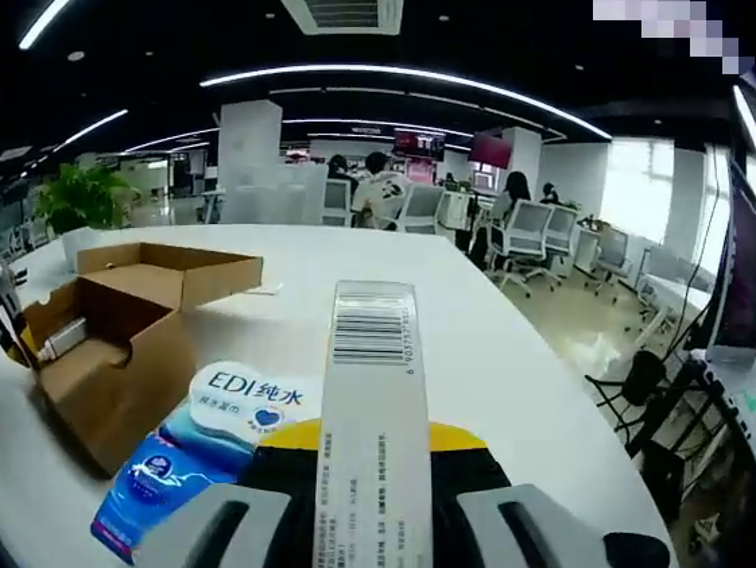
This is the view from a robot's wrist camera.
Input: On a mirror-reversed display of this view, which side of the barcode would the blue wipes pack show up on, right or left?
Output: right
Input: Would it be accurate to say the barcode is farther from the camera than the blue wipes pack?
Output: no
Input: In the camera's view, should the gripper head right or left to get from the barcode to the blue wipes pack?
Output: left
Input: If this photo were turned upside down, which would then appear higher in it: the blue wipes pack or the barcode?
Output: the blue wipes pack
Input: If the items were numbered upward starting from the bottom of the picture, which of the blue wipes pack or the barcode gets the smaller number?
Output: the blue wipes pack
